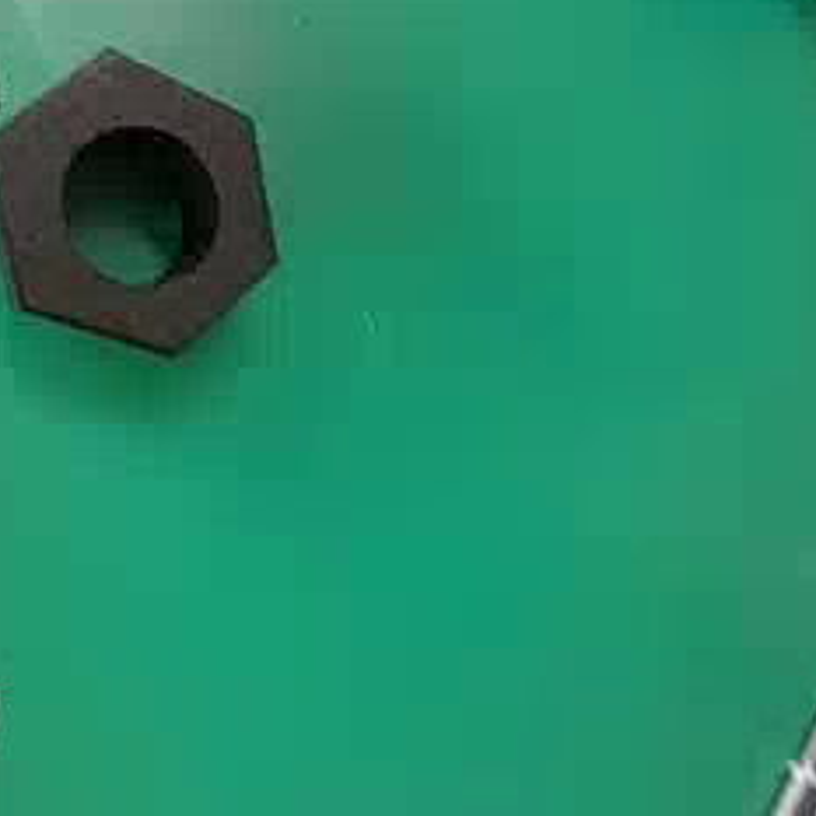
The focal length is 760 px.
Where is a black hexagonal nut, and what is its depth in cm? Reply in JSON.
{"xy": [120, 96], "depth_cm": 24.0}
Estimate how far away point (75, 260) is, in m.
0.239
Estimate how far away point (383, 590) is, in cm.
36.6
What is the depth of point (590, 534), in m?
0.425
